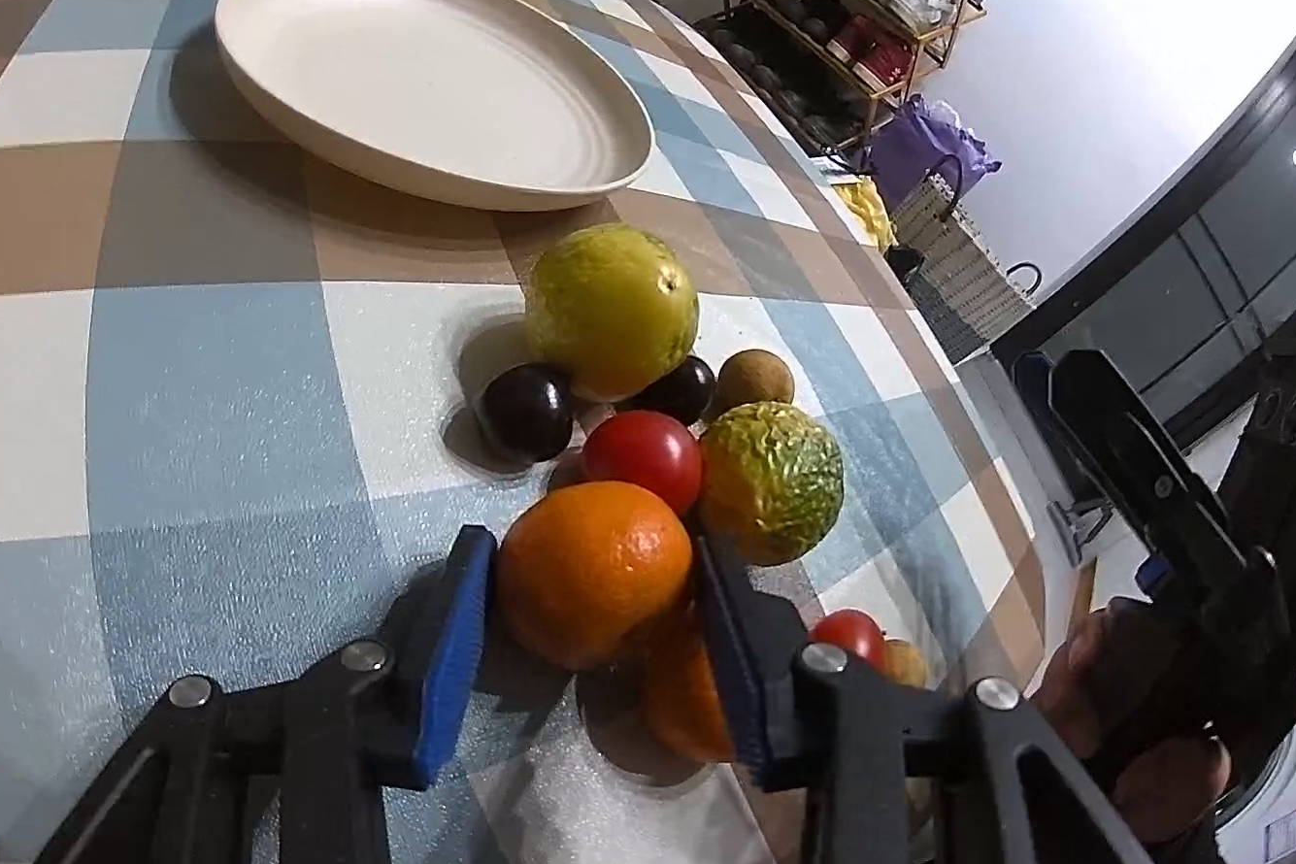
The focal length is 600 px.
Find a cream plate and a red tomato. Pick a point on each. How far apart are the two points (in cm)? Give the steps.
Cream plate: at (436, 71), depth ~ 26.8 cm
Red tomato: at (642, 459), depth ~ 16.4 cm
Difference in the image plane ~ 20.5 cm
Depth difference = 26.8 - 16.4 = 10.4 cm
Distance = sqrt(difference in the image plane**2 + depth difference**2) = sqrt(20.5**2 + 10.4**2) = 23.0 cm
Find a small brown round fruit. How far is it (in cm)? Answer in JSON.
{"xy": [753, 383], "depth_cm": 22.3}
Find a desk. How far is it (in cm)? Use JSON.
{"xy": [125, 382], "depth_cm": 12.1}
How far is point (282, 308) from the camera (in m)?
0.160
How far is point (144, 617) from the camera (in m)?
0.097
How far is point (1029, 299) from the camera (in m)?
1.107
